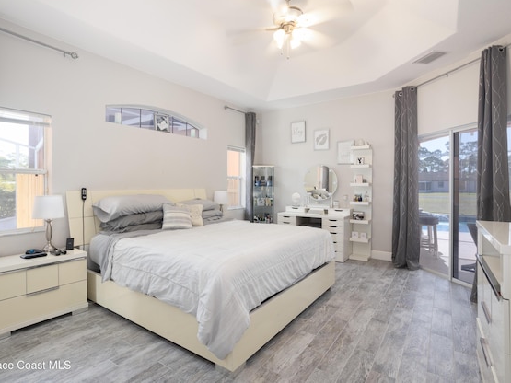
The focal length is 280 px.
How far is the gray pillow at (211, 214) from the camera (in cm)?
413.7
